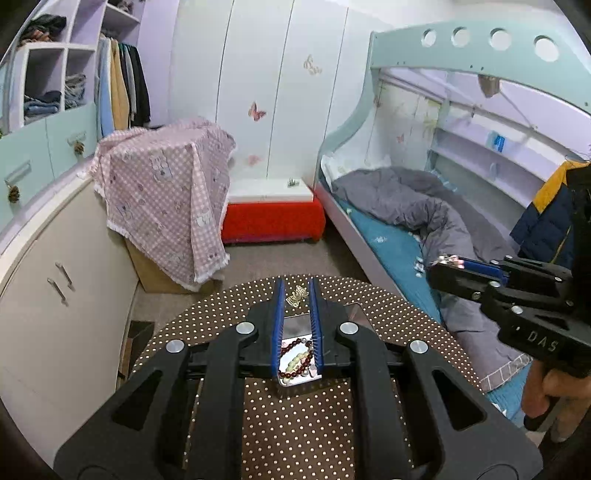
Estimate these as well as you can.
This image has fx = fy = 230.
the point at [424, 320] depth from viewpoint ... 14.4 in
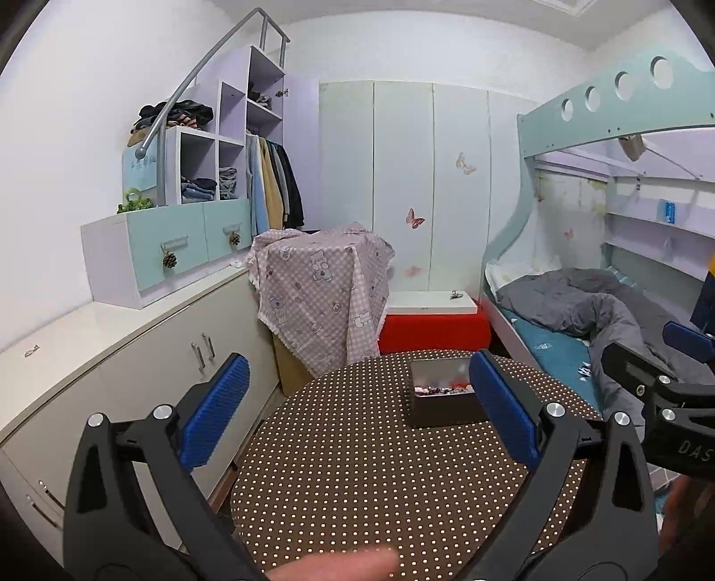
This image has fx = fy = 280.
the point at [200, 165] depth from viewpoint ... 38.6 in
